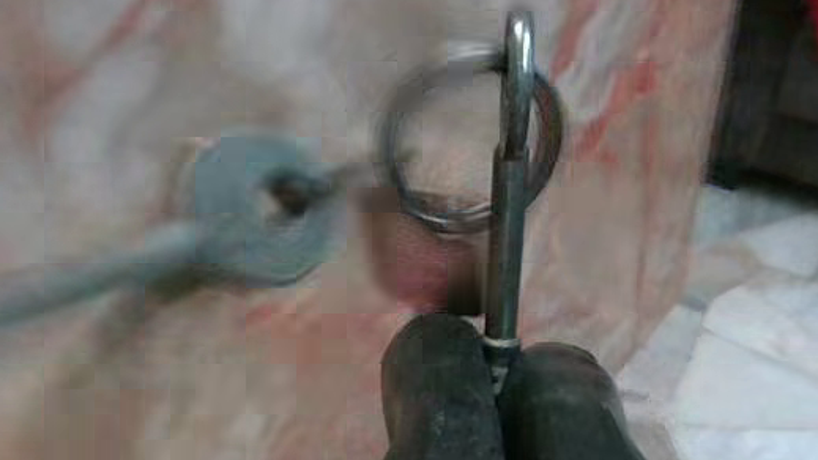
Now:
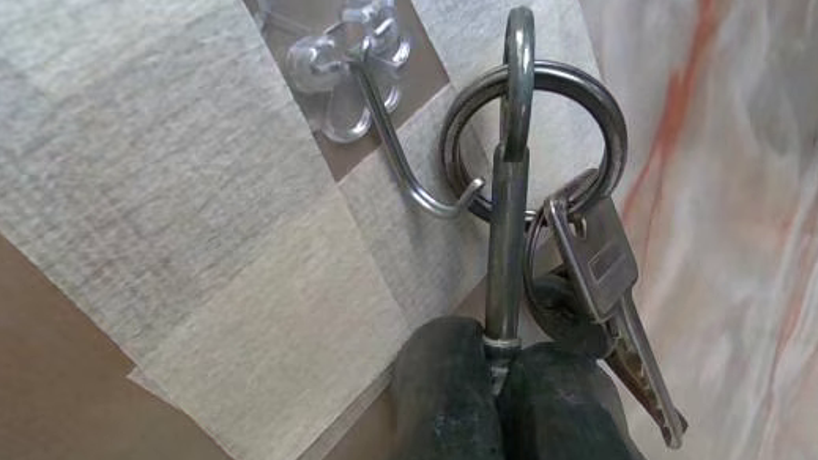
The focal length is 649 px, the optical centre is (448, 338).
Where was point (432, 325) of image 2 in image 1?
moved
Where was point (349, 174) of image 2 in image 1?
out of view
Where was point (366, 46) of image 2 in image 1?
out of view
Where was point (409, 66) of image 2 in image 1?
out of view
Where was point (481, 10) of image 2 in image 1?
out of view
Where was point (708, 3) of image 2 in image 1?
out of view
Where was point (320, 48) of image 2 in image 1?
out of view
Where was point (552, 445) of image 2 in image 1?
on the gripper
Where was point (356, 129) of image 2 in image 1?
out of view
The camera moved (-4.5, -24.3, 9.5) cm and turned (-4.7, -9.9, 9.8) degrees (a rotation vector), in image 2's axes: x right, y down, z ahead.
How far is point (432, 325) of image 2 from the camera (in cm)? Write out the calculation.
Same point in image 1: it moved, so can't triangulate
Depth ≈ 10.5 cm
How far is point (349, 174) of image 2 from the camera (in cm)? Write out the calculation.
Same point in image 1: out of view, so can't triangulate
Depth ≈ 8.7 cm
